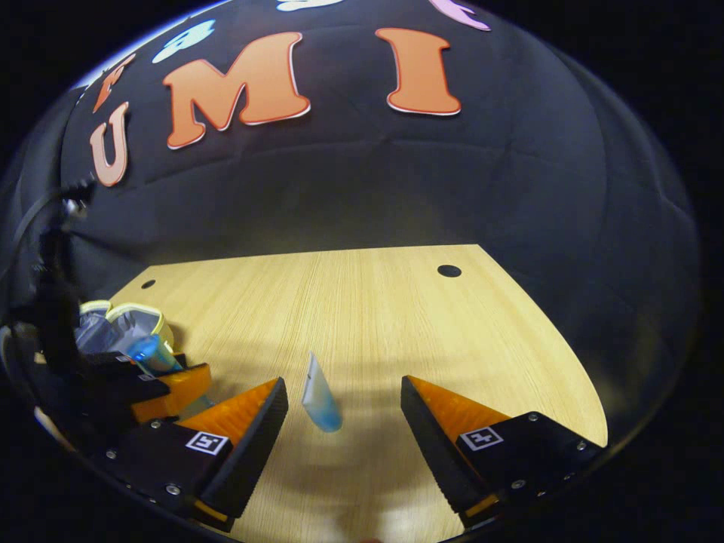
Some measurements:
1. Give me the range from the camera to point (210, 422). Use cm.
7.5 centimetres
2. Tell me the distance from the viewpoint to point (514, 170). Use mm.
453 millimetres
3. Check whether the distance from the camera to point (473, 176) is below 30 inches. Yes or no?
Yes
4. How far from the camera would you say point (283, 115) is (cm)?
37.3 centimetres
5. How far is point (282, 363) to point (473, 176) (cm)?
56.6 centimetres
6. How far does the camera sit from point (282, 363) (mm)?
300 millimetres
